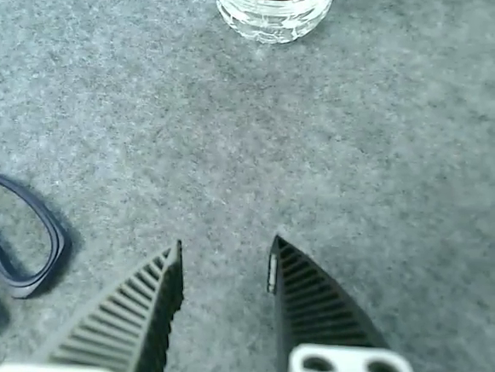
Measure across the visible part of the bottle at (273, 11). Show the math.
Real size ~ 5.1 cm
Endpoints: (219, 11), (327, 11)
Apparent size = 327 - 219 = 108 px
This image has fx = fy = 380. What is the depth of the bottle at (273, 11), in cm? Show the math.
Distance from the camera = focal length * real size / apparent size = 380 * 5.1 / 108 = 17.9 cm
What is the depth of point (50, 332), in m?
0.163
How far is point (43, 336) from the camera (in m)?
0.163
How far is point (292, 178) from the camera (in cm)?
17.3
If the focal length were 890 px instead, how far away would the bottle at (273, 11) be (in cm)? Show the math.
Distance from the camera = focal length * real size / apparent size = 890 * 5.1 / 108 = 42.0 cm
